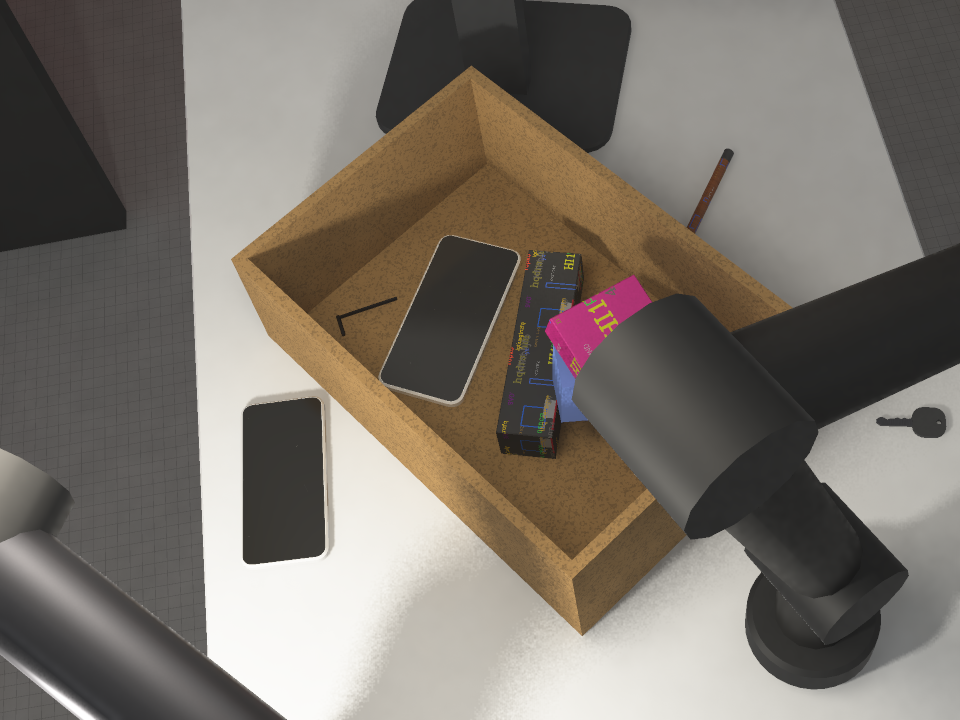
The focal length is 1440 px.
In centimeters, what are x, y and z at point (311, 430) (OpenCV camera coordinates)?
(-13.8, 5.8, 117.7)

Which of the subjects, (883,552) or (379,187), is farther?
(379,187)

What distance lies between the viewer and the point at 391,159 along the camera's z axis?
1.19m

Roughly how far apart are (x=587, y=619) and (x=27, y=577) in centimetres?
56.1

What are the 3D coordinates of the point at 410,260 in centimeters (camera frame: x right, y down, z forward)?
(-6.0, -8.7, 125.3)

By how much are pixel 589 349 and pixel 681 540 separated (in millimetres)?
171

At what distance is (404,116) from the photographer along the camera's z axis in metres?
1.32

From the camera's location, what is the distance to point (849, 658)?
39.62 inches

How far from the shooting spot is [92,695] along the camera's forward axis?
1.828 feet

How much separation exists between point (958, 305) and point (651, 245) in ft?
1.56

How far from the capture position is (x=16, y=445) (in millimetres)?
2304

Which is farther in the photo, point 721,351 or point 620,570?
point 620,570

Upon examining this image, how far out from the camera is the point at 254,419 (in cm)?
118.8

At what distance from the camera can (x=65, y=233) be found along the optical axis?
8.118ft

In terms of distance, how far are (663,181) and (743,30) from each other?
0.609ft

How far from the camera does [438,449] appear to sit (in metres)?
1.03

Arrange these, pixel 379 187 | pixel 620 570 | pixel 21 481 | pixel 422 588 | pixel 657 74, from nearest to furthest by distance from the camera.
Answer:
pixel 21 481
pixel 620 570
pixel 422 588
pixel 379 187
pixel 657 74
